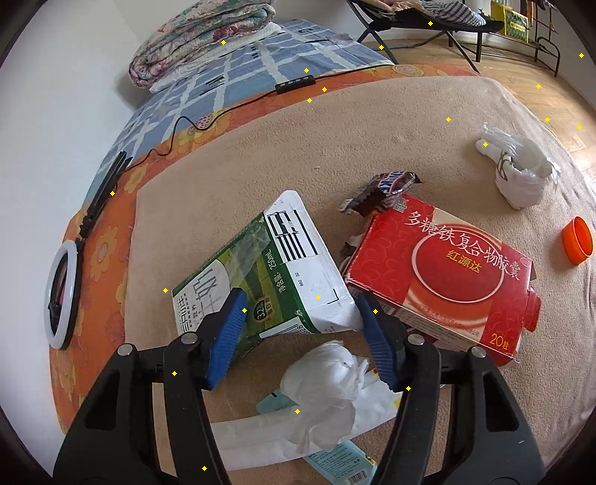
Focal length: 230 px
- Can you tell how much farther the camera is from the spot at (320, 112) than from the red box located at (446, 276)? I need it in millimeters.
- Roughly 135mm
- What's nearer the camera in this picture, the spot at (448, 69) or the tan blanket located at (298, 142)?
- The tan blanket located at (298, 142)
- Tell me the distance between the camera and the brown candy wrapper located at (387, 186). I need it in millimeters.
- Roughly 146mm
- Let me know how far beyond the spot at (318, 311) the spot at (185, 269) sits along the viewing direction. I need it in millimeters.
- Roughly 97mm
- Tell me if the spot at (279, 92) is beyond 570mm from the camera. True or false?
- False
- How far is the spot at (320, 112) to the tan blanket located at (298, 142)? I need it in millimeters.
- Roughly 55mm
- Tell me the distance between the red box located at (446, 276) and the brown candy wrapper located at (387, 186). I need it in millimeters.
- Roughly 71mm
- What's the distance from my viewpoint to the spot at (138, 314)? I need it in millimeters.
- Roughly 193mm
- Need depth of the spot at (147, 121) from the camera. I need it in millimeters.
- Roughly 579mm
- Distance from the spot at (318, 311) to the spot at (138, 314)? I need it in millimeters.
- Roughly 210mm
